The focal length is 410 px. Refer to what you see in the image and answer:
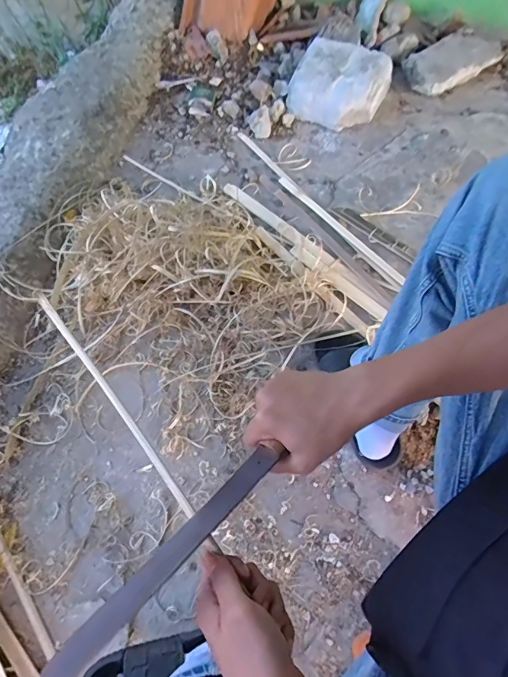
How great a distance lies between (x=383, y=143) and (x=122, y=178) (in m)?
0.70

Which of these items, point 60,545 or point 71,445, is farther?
point 71,445

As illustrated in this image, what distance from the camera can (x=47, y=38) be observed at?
1813mm

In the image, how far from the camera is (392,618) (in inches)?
13.52

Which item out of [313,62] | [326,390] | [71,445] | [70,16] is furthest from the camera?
[70,16]

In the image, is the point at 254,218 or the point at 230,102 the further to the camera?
the point at 230,102

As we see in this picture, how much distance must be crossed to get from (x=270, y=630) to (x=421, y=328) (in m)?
0.39

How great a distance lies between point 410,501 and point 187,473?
1.367 feet

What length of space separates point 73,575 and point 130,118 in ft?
3.77

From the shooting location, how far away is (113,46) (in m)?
1.22

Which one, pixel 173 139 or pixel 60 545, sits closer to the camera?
pixel 60 545

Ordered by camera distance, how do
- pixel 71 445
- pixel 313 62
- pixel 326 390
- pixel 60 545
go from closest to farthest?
pixel 326 390 < pixel 60 545 < pixel 71 445 < pixel 313 62

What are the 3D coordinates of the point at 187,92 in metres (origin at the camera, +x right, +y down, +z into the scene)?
(-0.199, -0.732, 1.234)

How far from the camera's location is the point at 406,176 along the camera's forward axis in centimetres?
104.3

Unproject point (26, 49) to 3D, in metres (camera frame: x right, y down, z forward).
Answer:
(-1.043, -1.321, 1.886)

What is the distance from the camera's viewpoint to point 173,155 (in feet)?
3.78

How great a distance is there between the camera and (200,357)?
2.907 feet

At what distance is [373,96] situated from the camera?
42.36 inches

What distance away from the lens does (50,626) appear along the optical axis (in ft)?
2.28

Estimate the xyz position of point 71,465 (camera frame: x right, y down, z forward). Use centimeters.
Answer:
(-37.2, 25.8, 82.1)

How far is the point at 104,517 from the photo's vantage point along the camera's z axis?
768 mm

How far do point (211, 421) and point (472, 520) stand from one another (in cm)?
54.3

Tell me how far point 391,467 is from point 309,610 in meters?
0.28
